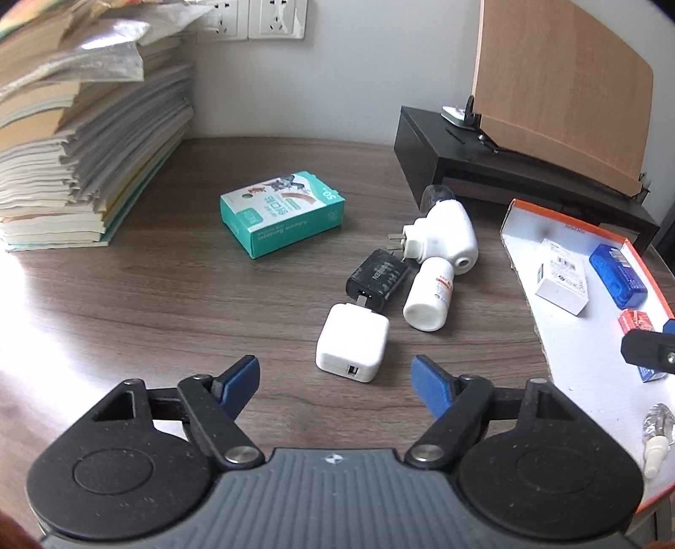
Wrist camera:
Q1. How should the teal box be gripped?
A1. Gently by its sides, without crushing it

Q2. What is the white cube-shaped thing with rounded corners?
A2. A USB charger

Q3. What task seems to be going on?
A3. The gripper seems to be sorting small items from the desk into a shallow box.

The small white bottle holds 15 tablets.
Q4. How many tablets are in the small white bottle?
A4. 15 tablets

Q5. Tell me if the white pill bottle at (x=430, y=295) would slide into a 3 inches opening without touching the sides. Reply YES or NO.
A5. YES.

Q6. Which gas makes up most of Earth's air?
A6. Nitrogen

